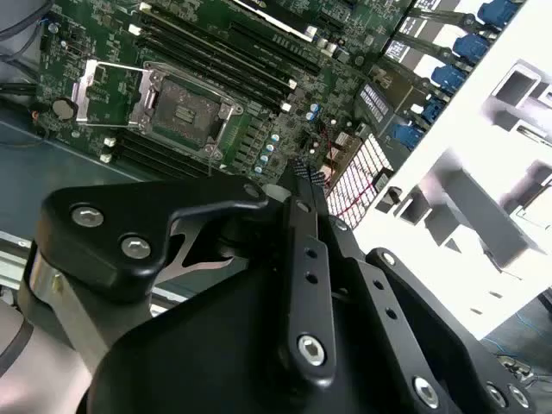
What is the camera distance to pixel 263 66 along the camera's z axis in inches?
12.54

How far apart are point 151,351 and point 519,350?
230.3 centimetres

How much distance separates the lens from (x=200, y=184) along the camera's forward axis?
10.4cm

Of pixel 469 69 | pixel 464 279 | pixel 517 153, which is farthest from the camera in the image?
pixel 464 279

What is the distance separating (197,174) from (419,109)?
0.792 feet

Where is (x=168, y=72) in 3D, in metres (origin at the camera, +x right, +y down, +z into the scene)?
(-0.101, -0.126, 0.323)

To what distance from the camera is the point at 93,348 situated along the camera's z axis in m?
0.064

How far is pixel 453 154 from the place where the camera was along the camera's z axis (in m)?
0.375

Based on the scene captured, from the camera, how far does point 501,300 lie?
499mm

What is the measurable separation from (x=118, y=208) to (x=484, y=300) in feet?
1.844

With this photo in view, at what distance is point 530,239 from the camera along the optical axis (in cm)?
27.9

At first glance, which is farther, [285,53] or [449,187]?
[449,187]

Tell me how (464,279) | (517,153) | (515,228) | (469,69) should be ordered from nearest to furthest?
(469,69) < (515,228) < (517,153) < (464,279)

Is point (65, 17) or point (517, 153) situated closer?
point (65, 17)

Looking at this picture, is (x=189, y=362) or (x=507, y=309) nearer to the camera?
(x=189, y=362)

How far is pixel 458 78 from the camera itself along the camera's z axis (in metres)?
0.191

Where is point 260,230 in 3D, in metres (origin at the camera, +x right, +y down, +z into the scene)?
(-0.004, 0.008, 0.110)

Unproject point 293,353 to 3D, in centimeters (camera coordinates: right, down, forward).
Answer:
(0.3, 2.6, 6.0)

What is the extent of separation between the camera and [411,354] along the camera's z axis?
0.236 feet

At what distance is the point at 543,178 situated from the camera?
0.374m

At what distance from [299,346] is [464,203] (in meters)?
0.358

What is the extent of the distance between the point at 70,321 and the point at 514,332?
2.172m

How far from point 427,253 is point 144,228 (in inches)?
17.62
